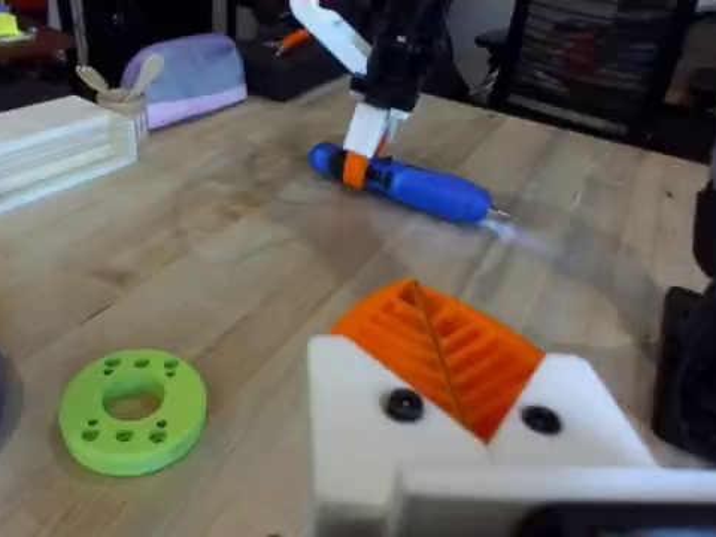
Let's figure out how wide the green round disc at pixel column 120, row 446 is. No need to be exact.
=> 3 in.
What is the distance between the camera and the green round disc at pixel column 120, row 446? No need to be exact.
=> 12 in.
